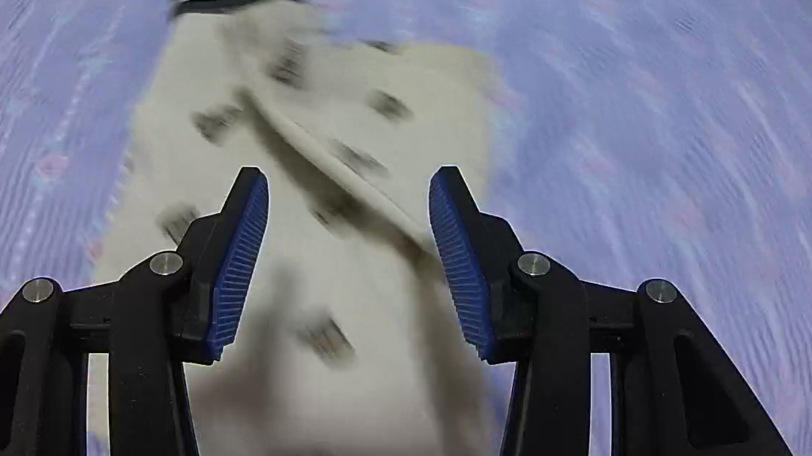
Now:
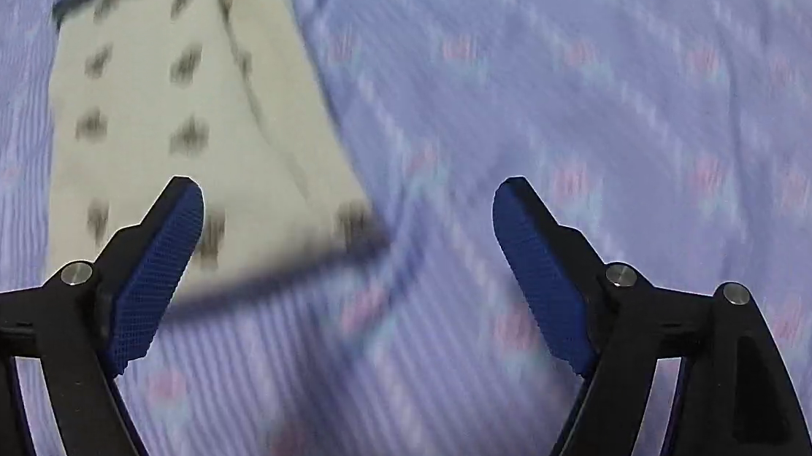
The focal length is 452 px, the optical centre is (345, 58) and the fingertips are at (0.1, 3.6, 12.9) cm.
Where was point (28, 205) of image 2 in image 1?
[64, 223]
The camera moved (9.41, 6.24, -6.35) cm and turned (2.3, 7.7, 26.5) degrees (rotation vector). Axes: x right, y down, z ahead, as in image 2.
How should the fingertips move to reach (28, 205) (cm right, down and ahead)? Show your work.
Match in image 1: (64, 223)
Lens distortion: too large to triangulate
Estimated depth ≈ 23.3 cm
Right of the camera ≈ -21.0 cm
Down from the camera ≈ 9.7 cm
Offset = (right, down, depth) − fingertips = (-21.0, 9.7, 23.3) − (0.1, 3.6, 12.9) = (-21.1, 6.1, 10.4) cm
Is that point where the fingertips would close? no
